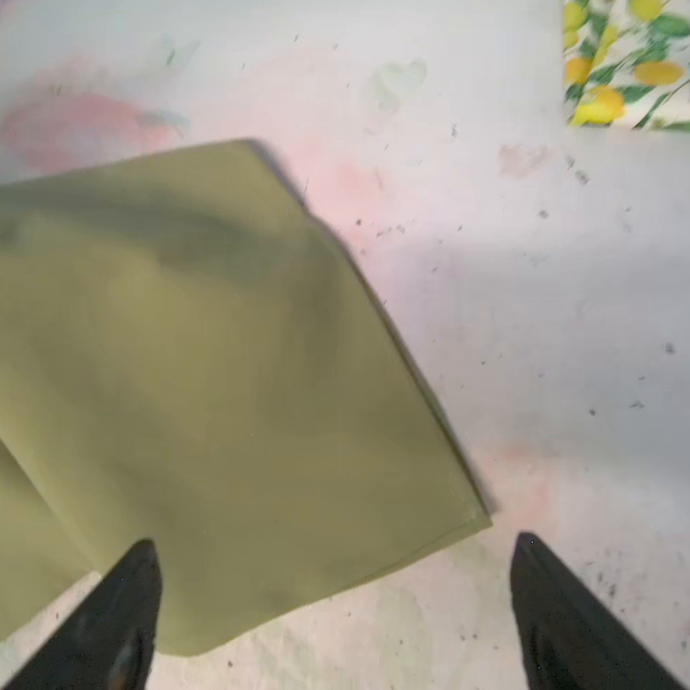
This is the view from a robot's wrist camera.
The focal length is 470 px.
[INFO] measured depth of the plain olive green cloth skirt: 23.5 cm
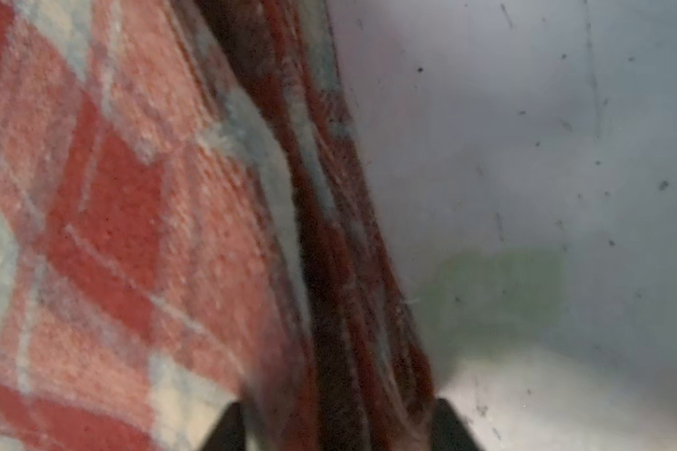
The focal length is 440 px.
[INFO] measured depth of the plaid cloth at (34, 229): 11.8 cm
